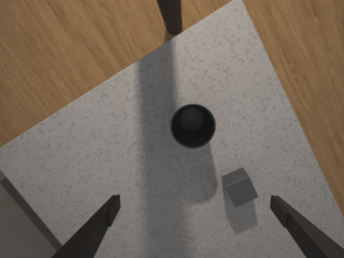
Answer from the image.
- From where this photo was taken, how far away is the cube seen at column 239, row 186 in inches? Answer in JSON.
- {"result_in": 17.1}
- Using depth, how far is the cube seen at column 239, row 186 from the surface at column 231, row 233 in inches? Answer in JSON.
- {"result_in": 6.0}
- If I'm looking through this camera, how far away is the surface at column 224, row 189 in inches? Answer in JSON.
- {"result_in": 19.4}
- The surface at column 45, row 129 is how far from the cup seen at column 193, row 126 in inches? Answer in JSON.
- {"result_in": 12.2}
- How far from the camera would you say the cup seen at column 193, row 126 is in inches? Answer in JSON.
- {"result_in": 18.3}
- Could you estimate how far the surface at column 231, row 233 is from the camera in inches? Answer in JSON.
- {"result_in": 20.2}
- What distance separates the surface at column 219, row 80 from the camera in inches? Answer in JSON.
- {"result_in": 17.7}
